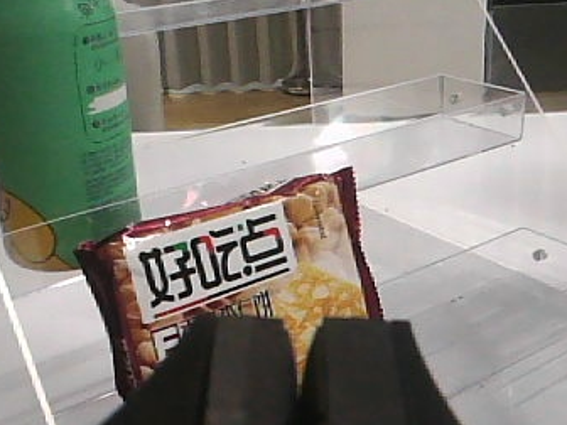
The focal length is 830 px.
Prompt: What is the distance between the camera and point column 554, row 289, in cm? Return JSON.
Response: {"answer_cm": 54.9}

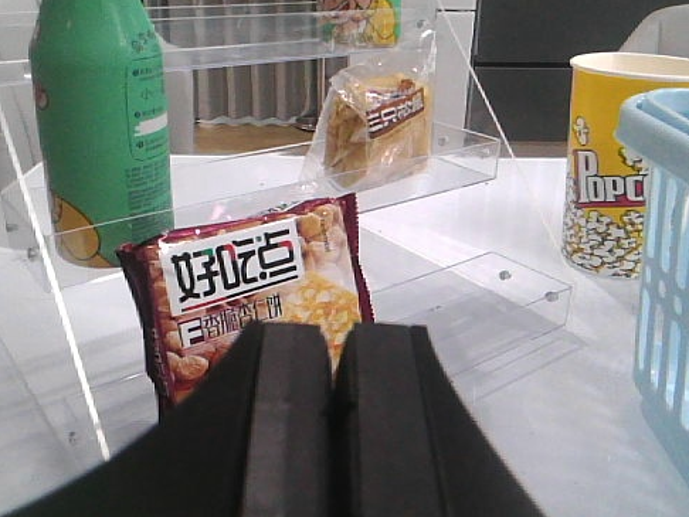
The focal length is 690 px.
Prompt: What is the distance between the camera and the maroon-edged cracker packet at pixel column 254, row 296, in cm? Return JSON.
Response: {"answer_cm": 37.2}

